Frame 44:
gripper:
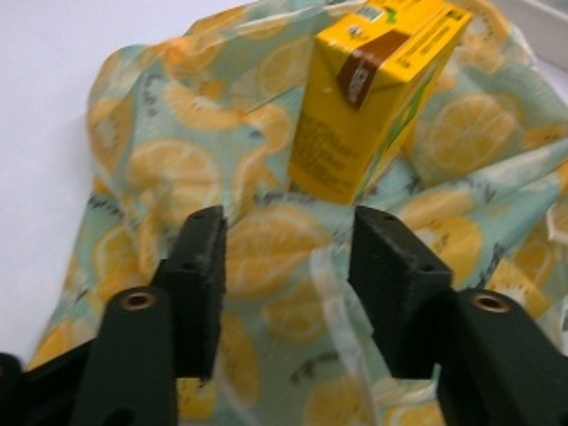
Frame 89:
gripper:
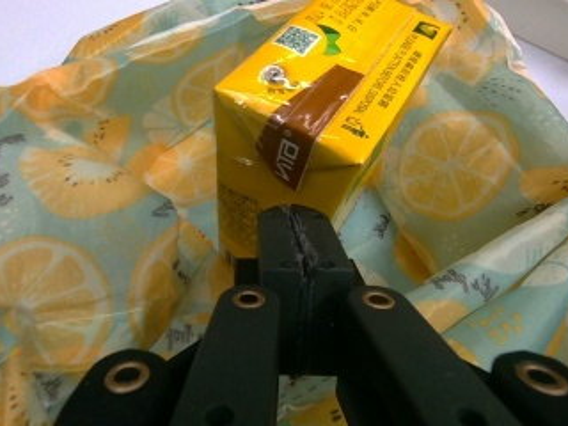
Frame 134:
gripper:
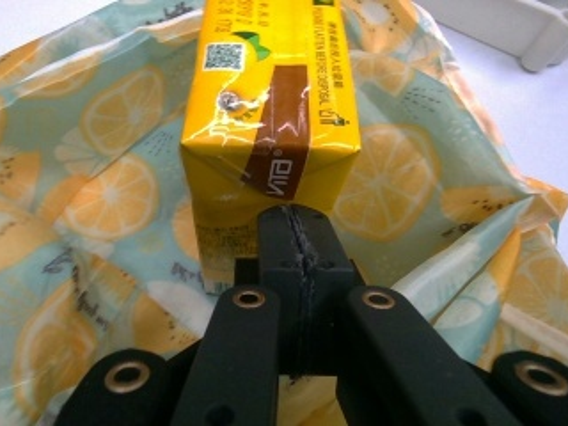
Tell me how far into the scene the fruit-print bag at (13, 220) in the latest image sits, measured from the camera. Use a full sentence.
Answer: Along the camera's viewing axis, the fruit-print bag at (13, 220) in the latest image is 12.8 cm out.
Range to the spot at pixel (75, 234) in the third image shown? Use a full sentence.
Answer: From the lens, the spot at pixel (75, 234) in the third image shown is about 17.7 cm away.
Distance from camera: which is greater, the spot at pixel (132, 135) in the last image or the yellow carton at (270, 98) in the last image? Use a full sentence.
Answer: Ranking the spot at pixel (132, 135) in the last image and the yellow carton at (270, 98) in the last image by depth, the farther comes out as the spot at pixel (132, 135) in the last image.
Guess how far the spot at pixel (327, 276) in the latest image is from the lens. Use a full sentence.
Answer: The distance between the lens and the spot at pixel (327, 276) in the latest image is 7.9 cm.
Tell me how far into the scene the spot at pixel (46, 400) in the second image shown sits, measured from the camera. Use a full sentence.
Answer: The photo places the spot at pixel (46, 400) in the second image shown at a depth of 11.6 cm.
